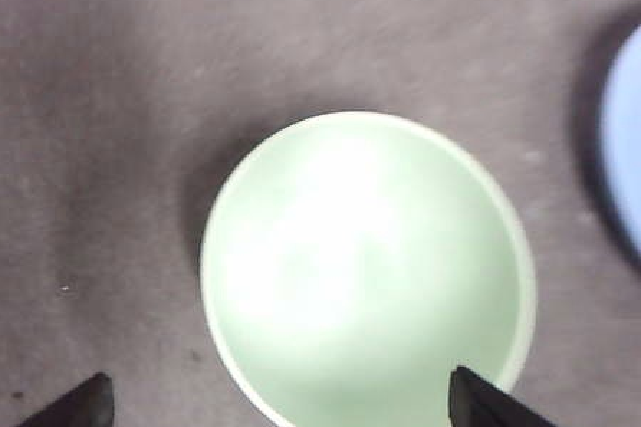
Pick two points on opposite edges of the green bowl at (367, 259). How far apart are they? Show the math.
True size ≈ 13.7 cm
Opposite edges: (246, 394), (485, 171)
Size in pixels = √((485 − 246)² + (394 − 171)²) = 327 px
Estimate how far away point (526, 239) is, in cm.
33.9
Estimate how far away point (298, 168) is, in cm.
28.3
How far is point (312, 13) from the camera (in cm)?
33.8
